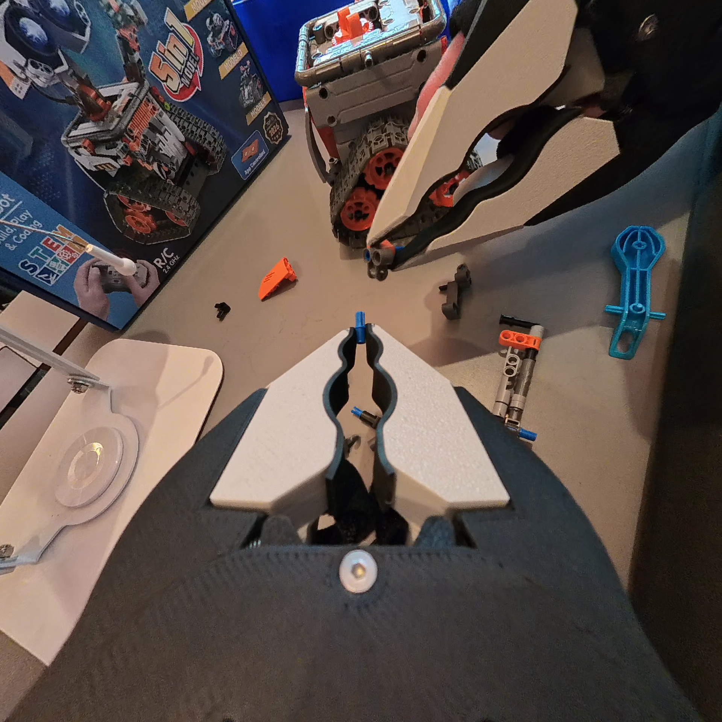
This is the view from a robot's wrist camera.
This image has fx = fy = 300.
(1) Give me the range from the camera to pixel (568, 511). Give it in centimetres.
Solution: Estimated at 6.1 cm.
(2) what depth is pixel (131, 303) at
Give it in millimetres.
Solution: It's about 313 mm away.
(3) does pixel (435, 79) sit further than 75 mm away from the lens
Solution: yes
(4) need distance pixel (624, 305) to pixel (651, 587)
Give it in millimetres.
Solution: Roughly 142 mm in a straight line.
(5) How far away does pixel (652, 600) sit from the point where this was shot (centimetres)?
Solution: 12.9 cm from the camera.
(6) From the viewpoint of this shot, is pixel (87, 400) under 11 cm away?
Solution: no
